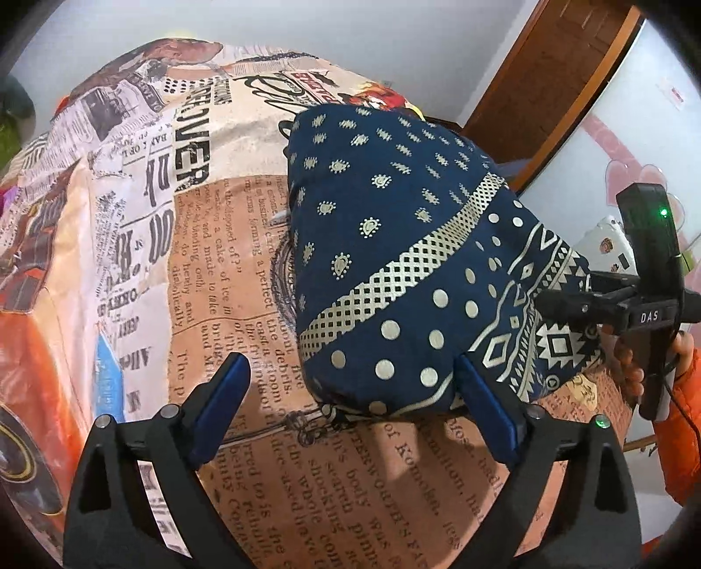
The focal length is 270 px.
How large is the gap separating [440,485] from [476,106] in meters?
2.373

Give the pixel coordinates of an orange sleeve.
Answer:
[684, 394]

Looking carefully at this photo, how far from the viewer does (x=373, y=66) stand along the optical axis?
1234 millimetres

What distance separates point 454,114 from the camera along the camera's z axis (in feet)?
5.911

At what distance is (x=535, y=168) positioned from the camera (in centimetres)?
94.2

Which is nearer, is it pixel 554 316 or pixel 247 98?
pixel 554 316

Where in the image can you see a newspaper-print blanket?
(228, 263)

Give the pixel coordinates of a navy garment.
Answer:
(408, 245)

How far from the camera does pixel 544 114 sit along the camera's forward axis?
116.9 centimetres

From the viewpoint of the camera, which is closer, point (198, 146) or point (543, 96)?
point (198, 146)

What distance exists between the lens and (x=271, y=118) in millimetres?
262

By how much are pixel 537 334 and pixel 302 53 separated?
2.273 ft

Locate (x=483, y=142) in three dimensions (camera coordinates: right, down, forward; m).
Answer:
(1.029, -1.080, 1.708)

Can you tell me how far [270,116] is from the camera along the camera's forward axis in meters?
0.263

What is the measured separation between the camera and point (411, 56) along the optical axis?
1215 mm

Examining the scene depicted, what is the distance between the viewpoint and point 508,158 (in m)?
1.545

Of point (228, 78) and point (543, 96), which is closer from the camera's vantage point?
point (228, 78)

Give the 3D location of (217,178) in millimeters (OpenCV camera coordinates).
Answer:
(-139, -107, 240)

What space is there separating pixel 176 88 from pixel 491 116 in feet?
6.809

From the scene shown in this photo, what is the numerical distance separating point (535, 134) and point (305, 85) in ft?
5.704
